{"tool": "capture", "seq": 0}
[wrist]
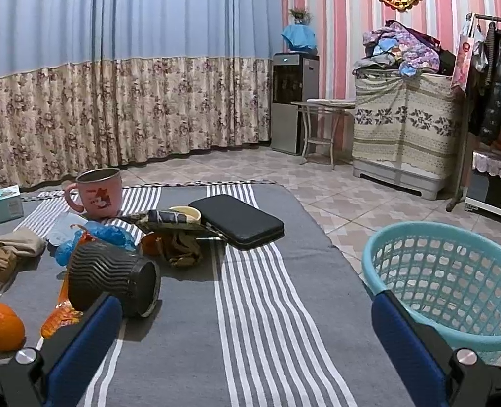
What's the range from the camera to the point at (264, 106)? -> 3.13 m
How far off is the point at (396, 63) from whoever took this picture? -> 1.76 m
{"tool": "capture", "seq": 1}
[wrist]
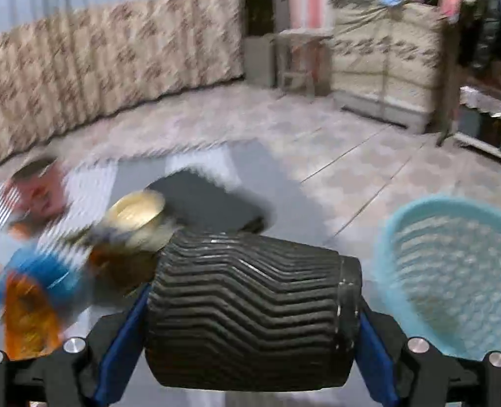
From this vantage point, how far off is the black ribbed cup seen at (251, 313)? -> 0.09 m
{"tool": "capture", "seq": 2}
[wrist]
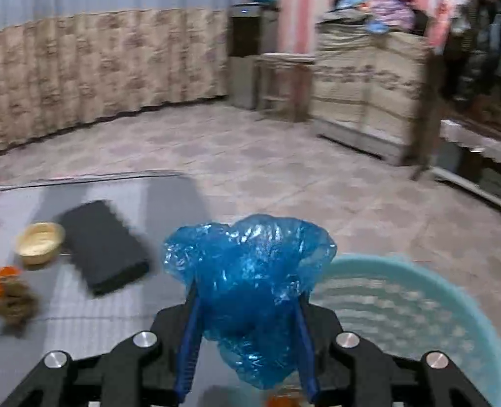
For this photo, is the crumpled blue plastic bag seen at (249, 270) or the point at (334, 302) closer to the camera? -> the crumpled blue plastic bag seen at (249, 270)
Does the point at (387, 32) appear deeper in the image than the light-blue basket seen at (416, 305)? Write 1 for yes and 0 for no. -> 1
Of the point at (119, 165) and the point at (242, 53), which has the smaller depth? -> the point at (119, 165)
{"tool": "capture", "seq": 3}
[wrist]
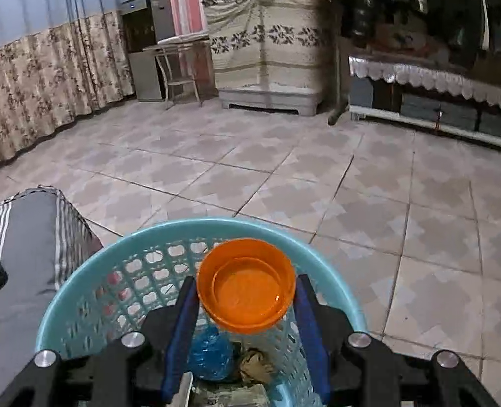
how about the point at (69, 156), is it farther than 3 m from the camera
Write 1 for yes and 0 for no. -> 0
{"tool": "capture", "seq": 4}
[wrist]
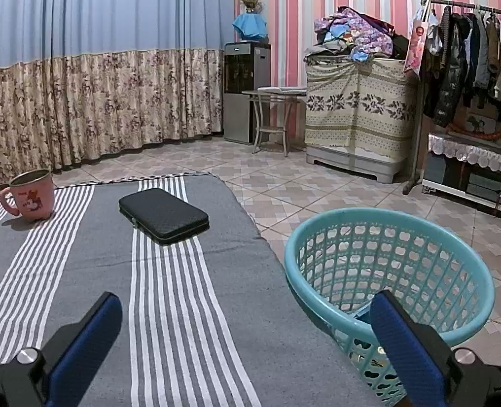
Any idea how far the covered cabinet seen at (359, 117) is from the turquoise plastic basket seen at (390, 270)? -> 1.77 m
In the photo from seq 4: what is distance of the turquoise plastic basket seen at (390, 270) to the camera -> 0.42 m
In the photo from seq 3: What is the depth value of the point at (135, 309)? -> 0.29 m
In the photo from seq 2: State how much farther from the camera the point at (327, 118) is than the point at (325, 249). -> 1.94 m
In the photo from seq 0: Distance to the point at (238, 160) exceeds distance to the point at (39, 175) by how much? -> 0.73 m
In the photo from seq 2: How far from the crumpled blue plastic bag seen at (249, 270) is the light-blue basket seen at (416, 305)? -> 0.28 m
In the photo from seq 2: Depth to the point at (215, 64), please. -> 2.78 m
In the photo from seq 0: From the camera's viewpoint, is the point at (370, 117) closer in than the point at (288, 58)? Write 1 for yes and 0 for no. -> 1
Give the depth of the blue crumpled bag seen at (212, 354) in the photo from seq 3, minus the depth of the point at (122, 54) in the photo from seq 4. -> -1.93 m
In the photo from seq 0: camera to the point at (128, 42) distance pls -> 2.13 m
